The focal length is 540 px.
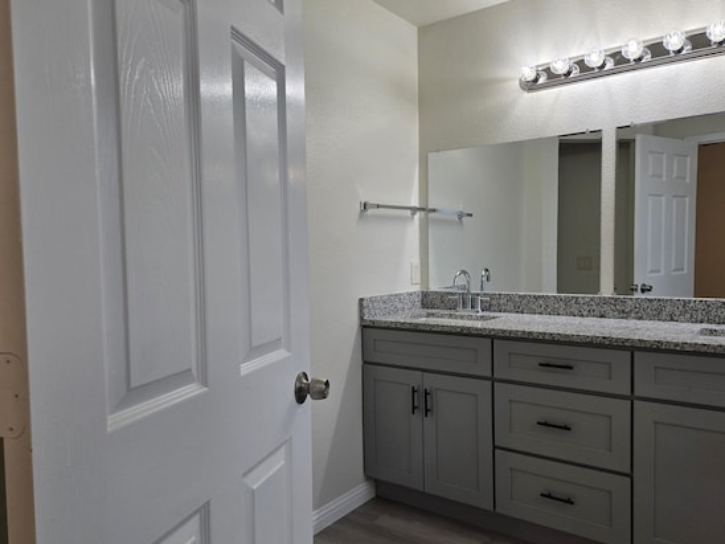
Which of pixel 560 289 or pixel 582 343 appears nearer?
pixel 582 343

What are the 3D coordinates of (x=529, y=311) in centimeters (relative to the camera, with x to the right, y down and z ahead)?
(83, 20, 268)

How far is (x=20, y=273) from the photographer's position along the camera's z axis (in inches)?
21.0

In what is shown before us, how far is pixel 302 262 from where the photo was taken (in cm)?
117

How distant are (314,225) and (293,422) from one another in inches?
52.0

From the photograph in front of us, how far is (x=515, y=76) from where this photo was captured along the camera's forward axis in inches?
105

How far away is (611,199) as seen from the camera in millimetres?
2461

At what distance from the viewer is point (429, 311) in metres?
2.88

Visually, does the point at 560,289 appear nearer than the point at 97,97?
No

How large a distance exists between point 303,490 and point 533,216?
1980 millimetres

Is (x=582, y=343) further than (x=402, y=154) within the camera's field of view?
No

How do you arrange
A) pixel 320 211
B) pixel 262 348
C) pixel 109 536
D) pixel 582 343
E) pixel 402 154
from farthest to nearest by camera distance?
1. pixel 402 154
2. pixel 320 211
3. pixel 582 343
4. pixel 262 348
5. pixel 109 536

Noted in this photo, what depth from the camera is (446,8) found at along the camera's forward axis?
108 inches

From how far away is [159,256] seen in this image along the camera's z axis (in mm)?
728

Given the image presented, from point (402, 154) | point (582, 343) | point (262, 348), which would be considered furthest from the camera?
point (402, 154)

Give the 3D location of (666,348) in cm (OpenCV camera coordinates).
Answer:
(102, 26, 181)

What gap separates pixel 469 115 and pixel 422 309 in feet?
3.44

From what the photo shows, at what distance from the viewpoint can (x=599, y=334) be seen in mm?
1974

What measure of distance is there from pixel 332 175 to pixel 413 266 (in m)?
0.78

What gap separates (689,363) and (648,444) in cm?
32

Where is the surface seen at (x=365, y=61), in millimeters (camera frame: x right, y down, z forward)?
(17, -1005, 2625)

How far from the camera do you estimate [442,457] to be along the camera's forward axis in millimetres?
2375

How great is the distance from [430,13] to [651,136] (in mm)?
1246
